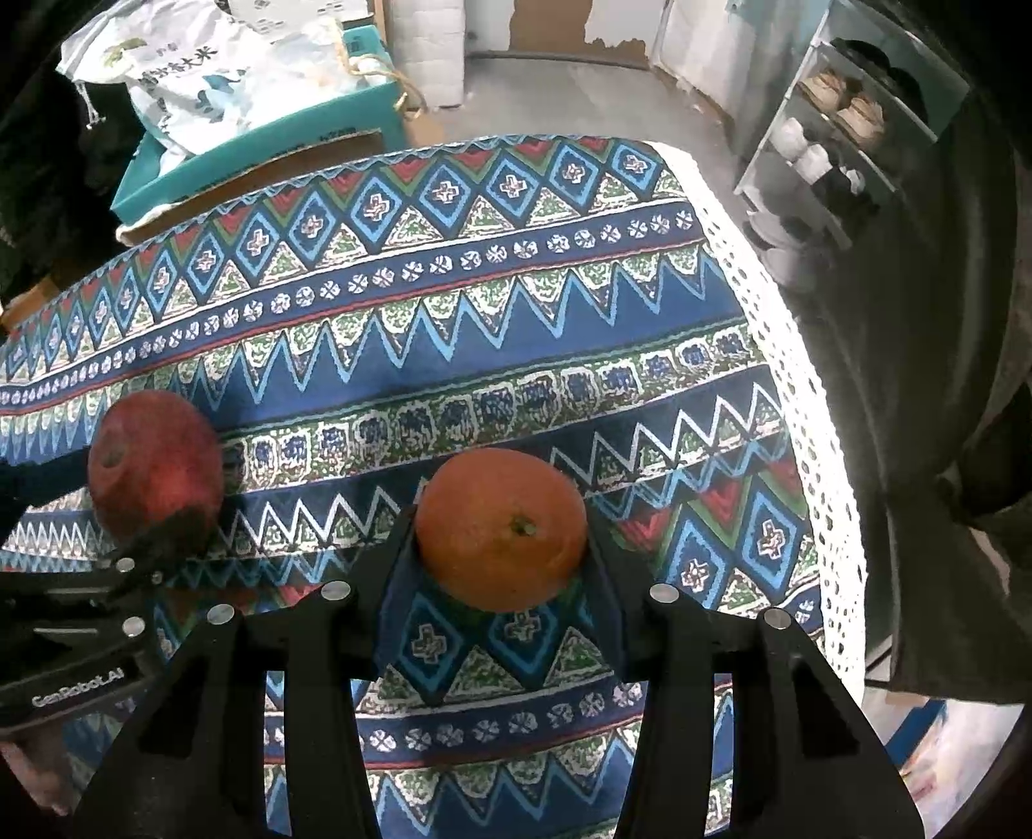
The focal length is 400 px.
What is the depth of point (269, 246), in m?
0.175
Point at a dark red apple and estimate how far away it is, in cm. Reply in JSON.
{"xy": [177, 455], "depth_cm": 11.2}
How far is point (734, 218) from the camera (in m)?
0.745
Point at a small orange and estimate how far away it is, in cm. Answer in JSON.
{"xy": [500, 519], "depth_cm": 8.8}
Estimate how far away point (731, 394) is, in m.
0.147
